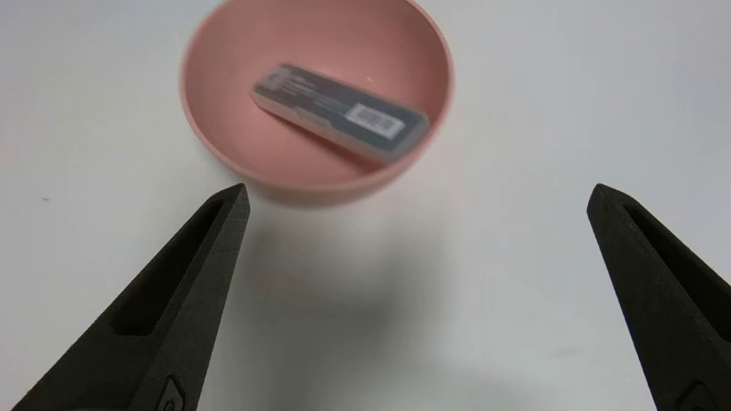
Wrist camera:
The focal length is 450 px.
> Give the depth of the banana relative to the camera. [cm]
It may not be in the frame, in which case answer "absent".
absent
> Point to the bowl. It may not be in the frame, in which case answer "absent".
column 234, row 35
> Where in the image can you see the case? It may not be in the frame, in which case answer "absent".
column 340, row 112
